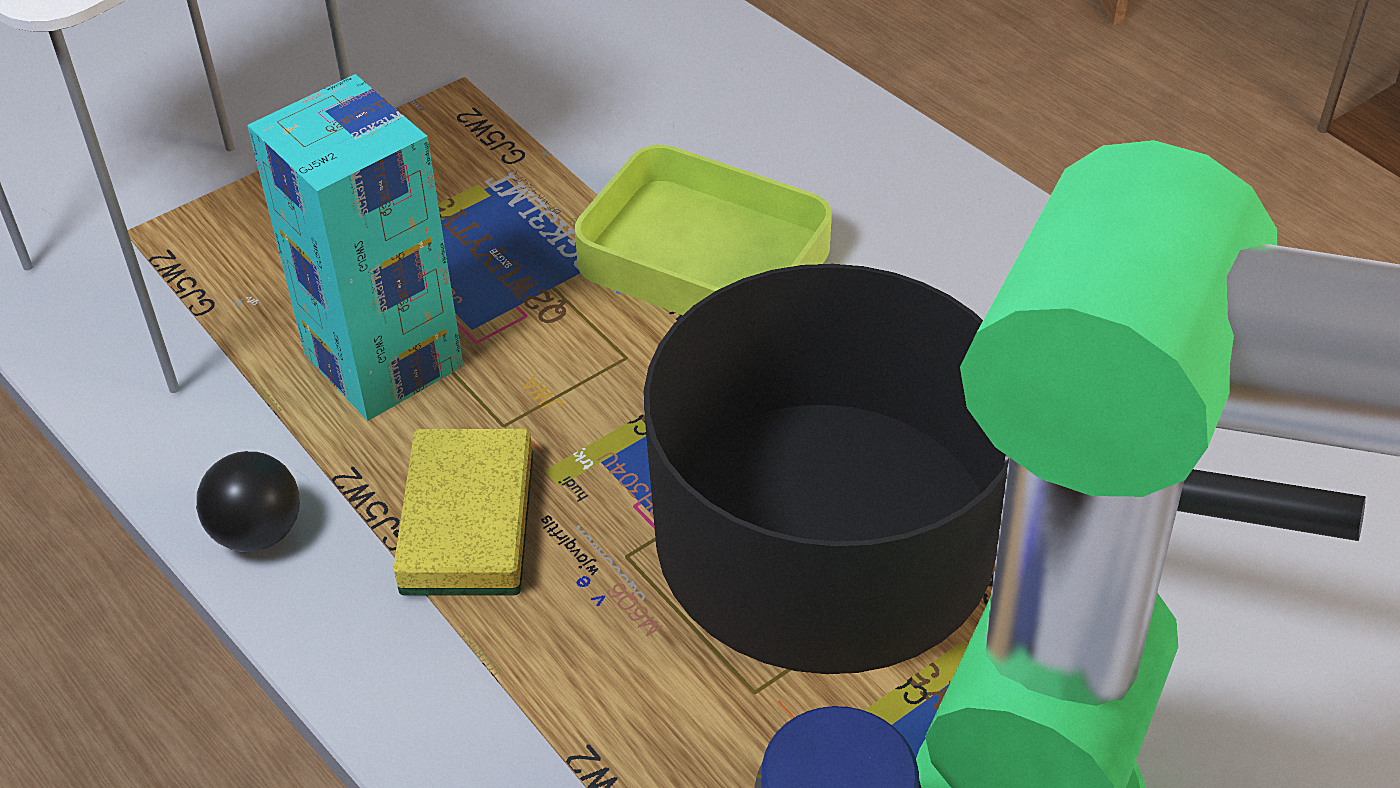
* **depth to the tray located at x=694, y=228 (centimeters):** 120
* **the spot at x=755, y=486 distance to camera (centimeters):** 104
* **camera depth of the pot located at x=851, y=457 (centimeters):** 106
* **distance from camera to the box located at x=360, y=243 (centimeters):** 99
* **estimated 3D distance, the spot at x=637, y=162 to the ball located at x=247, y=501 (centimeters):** 37
